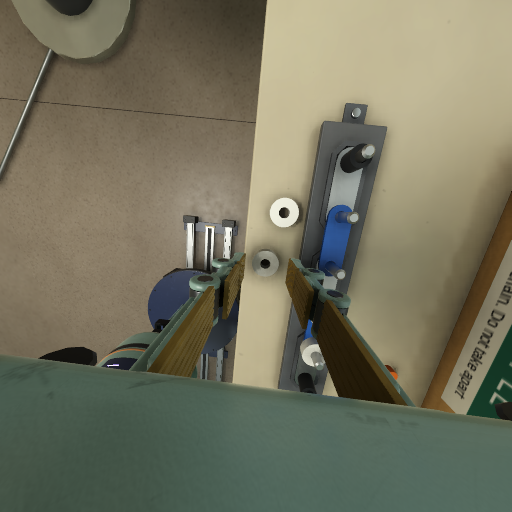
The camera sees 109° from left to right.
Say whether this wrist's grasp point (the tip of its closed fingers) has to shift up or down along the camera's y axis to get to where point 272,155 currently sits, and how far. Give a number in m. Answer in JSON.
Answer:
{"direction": "up", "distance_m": 0.142}

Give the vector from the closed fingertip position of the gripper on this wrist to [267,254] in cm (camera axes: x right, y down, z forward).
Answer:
(0.4, -2.3, 3.5)

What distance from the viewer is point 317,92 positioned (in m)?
0.20

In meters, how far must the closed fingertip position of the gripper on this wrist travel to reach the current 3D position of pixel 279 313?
0.10

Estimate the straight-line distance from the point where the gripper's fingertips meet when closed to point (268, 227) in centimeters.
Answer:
7.1

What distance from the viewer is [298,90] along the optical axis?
202 mm

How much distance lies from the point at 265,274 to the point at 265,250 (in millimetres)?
32

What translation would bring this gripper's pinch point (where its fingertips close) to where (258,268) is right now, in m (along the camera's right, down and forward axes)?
(-0.008, -0.004, 0.040)

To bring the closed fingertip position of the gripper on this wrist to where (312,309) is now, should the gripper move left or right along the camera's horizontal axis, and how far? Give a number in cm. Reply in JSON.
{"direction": "right", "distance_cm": 3.4}

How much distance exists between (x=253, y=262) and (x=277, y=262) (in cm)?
3.1

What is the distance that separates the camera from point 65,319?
1304mm

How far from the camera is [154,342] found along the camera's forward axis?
0.255 ft

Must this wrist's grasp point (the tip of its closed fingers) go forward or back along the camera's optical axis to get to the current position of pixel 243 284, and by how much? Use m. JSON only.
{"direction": "forward", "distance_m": 0.061}

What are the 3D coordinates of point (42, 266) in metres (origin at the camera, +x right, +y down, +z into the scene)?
(-1.431, 0.070, 1.213)

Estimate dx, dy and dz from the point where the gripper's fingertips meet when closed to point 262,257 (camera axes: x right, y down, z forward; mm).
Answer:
(-3, -19, 36)

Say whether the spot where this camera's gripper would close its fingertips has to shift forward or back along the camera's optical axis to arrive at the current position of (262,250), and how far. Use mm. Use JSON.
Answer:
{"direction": "forward", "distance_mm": 38}

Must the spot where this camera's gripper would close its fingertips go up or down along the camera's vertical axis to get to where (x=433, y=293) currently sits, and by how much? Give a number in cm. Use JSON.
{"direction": "down", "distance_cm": 3.1}

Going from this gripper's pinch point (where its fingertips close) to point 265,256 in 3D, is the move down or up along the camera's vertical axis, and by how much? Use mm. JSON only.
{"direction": "up", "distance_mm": 20}

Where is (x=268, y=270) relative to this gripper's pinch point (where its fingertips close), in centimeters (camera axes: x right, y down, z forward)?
(0.5, -0.2, 4.0)

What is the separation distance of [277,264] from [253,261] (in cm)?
3.2
